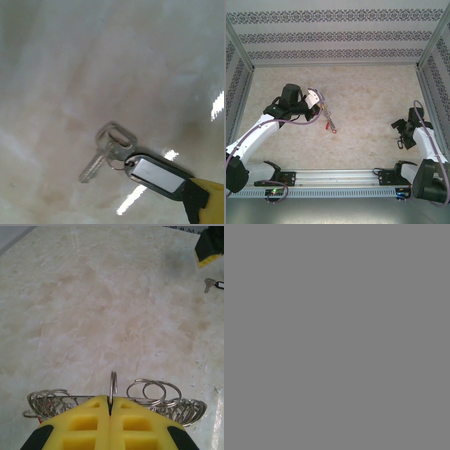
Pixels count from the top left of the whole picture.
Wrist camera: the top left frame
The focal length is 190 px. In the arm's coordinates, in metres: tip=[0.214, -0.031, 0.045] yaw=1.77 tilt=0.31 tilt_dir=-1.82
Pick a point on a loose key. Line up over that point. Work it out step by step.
Loose key: at (105, 152)
Spot straight below the gripper: (106, 152)
Error right in the image ≈ 0.000 m
Error up in the image ≈ 0.000 m
Image right, in the arm's axes = (cos(yaw), sin(yaw)) = (cos(1.77), sin(1.77)) = (-0.198, 0.980)
Image up, in the arm's axes = (-sin(yaw), cos(yaw)) = (-0.980, -0.198)
Move = error right × image right + error up × image up = 0.000 × (-0.198, 0.980) + 0.000 × (-0.980, -0.198) = (0.000, 0.000) m
New position = tip + move = (0.214, -0.031) + (0.000, 0.000) = (0.214, -0.031) m
Length of the move = √(0.000² + 0.000²) = 0.000 m
Lined up already (within 0.02 m)? 0.000 < 0.02, so yes
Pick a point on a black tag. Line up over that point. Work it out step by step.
Black tag: at (156, 174)
Spot straight below the gripper: (106, 152)
Error right in the image ≈ 0.034 m
Error up in the image ≈ -0.011 m
Image right, in the arm's axes = (cos(yaw), sin(yaw)) = (cos(1.77), sin(1.77)) = (-0.198, 0.980)
Image up, in the arm's axes = (-sin(yaw), cos(yaw)) = (-0.980, -0.198)
Move = error right × image right + error up × image up = 0.034 × (-0.198, 0.980) + (-0.011) × (-0.980, -0.198) = (0.004, 0.035) m
New position = tip + move = (0.214, -0.031) + (0.004, 0.035) = (0.218, 0.004) m
Length of the move = √(0.004² + 0.035²) = 0.035 m
Lined up already (within 0.02 m)? 0.035 ≥ 0.02, so no
